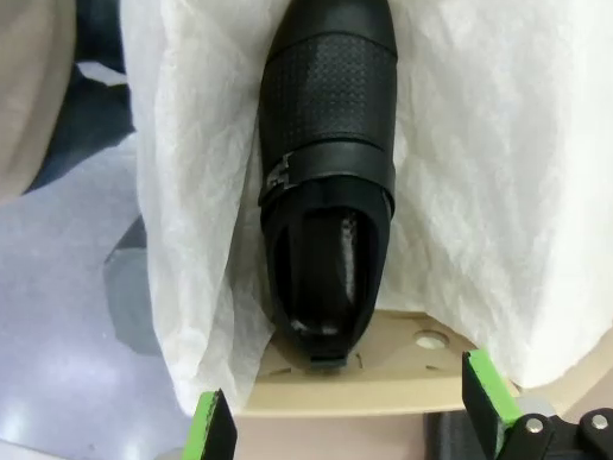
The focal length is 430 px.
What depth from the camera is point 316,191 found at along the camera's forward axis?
0.233 metres

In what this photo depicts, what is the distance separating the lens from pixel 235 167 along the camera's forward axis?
0.249m

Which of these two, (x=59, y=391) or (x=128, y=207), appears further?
(x=59, y=391)

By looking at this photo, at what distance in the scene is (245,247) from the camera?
0.897ft

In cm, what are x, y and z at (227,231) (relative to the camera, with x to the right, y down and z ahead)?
(-4.6, 0.1, 24.9)

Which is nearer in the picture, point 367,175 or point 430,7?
point 367,175

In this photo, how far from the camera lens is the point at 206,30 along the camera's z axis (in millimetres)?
208

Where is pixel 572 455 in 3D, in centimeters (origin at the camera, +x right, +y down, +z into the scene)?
(6.0, 5.1, 7.5)

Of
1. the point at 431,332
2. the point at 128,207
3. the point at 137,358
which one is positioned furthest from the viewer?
the point at 137,358

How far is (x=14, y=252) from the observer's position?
1.274m

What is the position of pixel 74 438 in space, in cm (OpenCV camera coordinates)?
(-100.2, 88.2, 151.5)

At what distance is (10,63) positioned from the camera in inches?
11.23

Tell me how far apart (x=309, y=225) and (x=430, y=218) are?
0.099 meters

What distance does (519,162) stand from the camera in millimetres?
221

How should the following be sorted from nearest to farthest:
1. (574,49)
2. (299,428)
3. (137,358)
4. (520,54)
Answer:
1. (574,49)
2. (520,54)
3. (299,428)
4. (137,358)

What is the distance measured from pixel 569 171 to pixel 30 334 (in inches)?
67.69

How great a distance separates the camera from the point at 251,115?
27.4 cm

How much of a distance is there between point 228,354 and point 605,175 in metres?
0.267

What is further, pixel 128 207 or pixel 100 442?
pixel 100 442

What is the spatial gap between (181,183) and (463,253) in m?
0.181

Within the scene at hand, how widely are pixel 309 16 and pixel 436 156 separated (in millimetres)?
126

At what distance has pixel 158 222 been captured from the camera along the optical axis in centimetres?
22.0

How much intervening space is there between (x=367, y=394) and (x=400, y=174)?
0.159 meters
